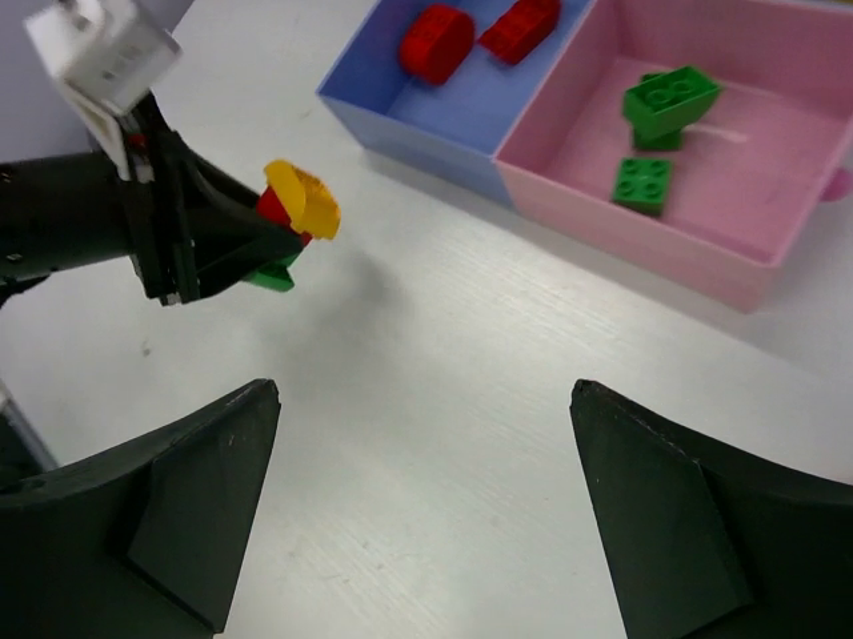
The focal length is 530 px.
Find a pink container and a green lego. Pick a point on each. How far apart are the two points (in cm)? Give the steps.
Pink container: at (756, 165), depth ≈ 33.0 cm
Green lego: at (641, 187), depth ≈ 33.4 cm
Offset in the image plane ≈ 7.4 cm
Depth offset = 33.4 - 33.0 = 0.4 cm
Distance = √(offset in the image plane² + depth offset²) = √(7.4² + 0.4²) = 7.4 cm
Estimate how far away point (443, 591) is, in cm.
32.8
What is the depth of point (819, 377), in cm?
28.7
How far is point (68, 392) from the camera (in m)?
0.517
